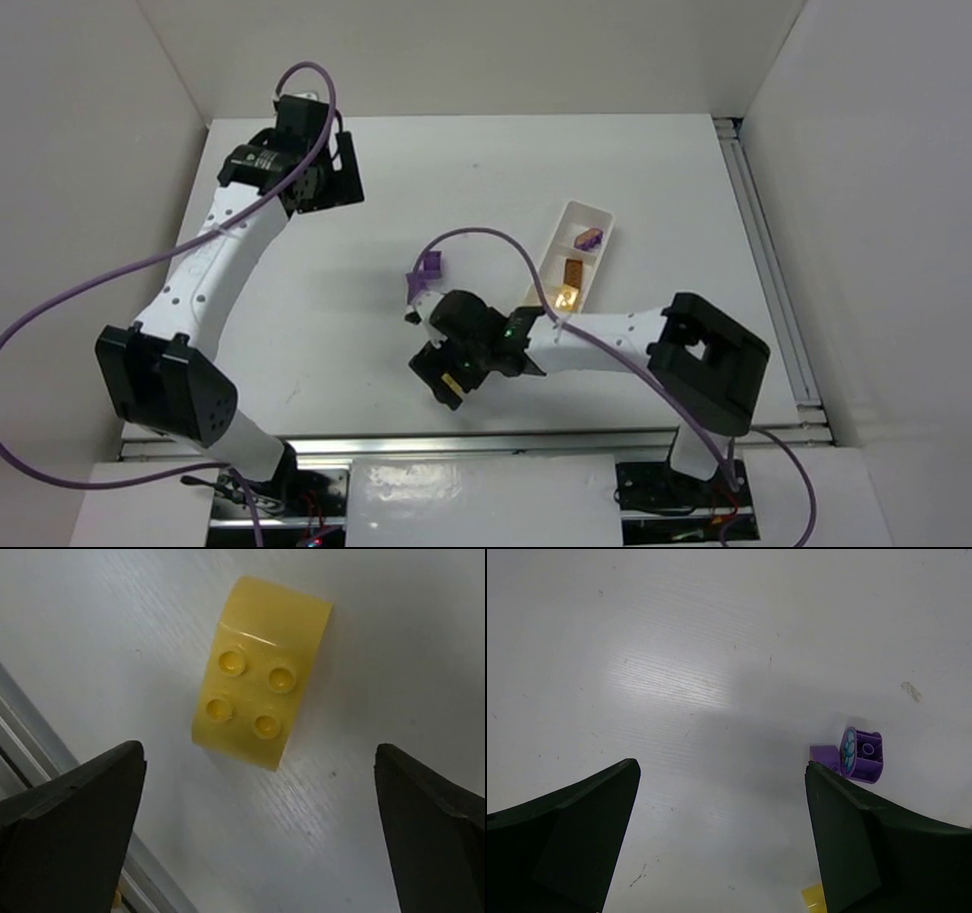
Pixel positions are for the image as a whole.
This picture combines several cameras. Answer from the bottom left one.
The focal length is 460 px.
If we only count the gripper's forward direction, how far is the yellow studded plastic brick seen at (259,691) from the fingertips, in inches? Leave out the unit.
0.4

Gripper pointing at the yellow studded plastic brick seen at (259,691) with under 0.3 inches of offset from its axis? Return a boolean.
false

